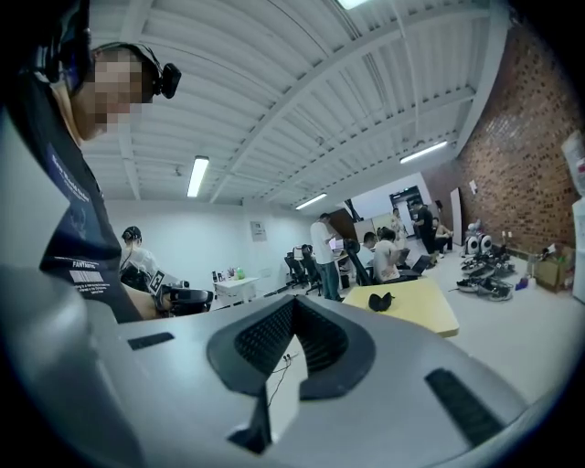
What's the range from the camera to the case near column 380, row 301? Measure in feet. Approximately 2.1 feet.
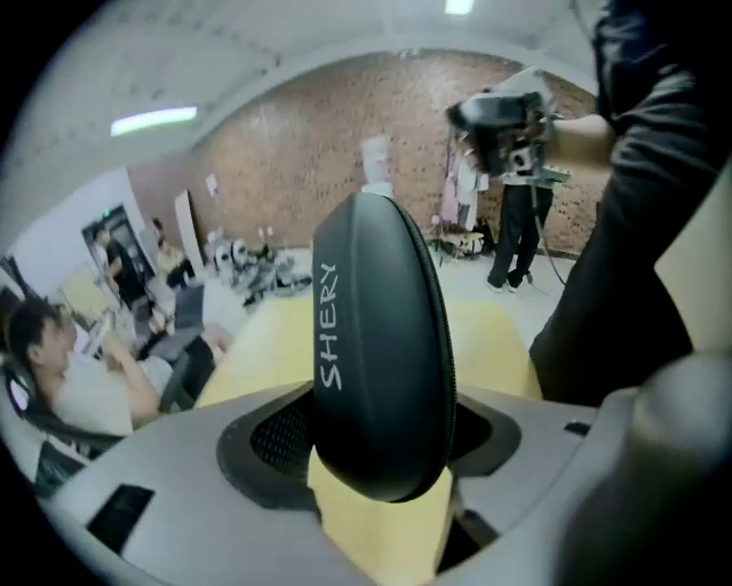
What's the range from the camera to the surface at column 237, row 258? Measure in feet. Approximately 9.2 feet.
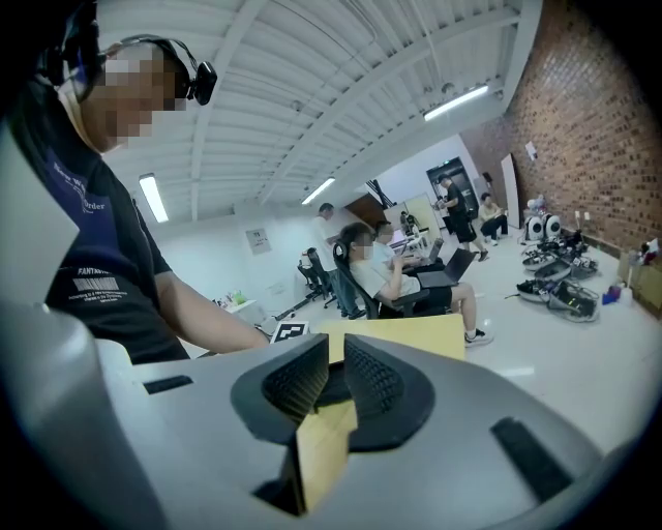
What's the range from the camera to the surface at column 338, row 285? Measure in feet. Approximately 7.4 feet.
